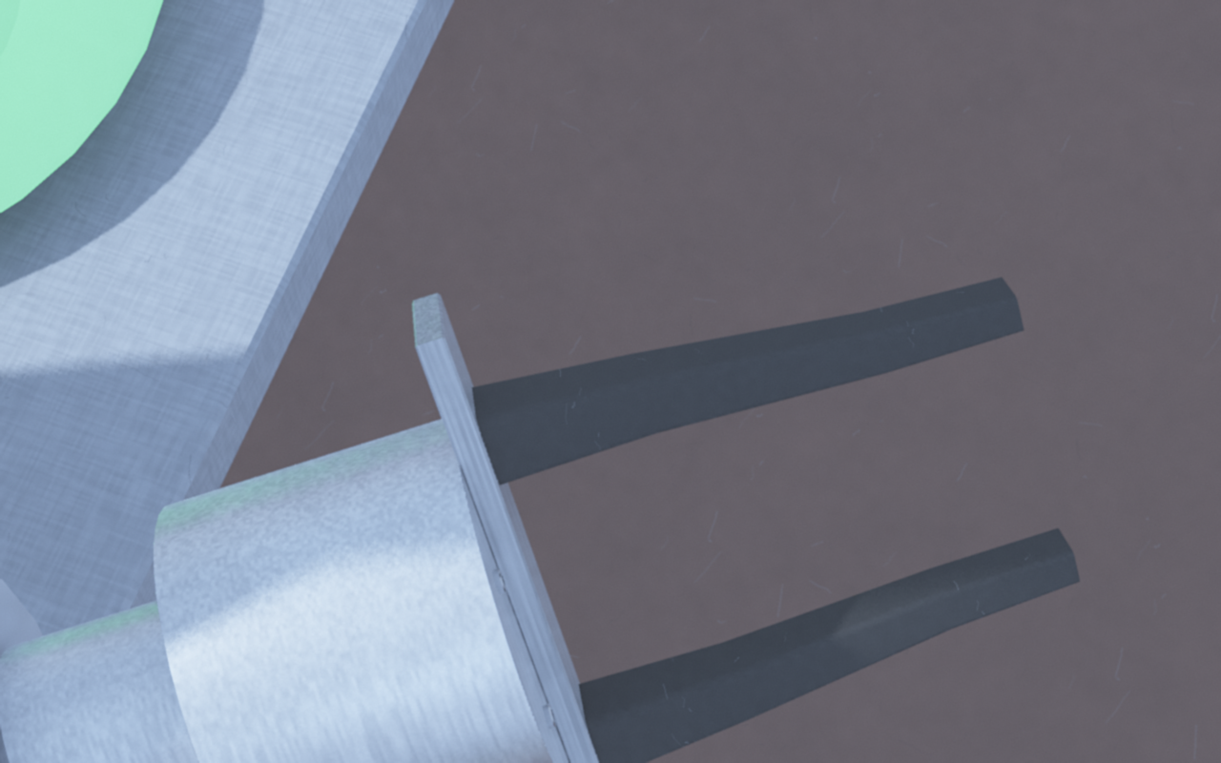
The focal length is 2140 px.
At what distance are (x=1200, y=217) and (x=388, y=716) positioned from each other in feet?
4.686

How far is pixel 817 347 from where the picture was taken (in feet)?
1.398

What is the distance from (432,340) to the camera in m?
0.411

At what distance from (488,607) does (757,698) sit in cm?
7.8

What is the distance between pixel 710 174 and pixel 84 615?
3.905 ft

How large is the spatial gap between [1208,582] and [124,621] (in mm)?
1274

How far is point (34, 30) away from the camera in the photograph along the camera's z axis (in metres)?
0.673

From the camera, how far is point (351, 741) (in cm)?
41.2

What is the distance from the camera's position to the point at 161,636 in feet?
1.428

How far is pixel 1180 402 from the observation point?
1654 millimetres

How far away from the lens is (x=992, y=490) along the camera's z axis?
5.314ft

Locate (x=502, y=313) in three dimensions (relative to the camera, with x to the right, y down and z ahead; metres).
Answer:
(-0.085, -0.054, 1.681)

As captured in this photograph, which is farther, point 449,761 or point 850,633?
point 850,633

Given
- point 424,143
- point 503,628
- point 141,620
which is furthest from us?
point 424,143

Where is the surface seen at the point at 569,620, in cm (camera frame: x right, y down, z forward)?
(-3.1, 17.6, 157.0)

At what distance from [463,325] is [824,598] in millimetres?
355

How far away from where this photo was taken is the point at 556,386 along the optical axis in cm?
42.8

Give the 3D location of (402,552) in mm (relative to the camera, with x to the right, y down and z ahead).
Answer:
(-40, 33, 414)

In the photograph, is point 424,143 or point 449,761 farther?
point 424,143

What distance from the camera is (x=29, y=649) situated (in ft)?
1.455

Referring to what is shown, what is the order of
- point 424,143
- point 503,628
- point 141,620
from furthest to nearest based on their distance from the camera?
point 424,143, point 141,620, point 503,628

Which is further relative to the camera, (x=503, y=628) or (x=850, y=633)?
(x=850, y=633)
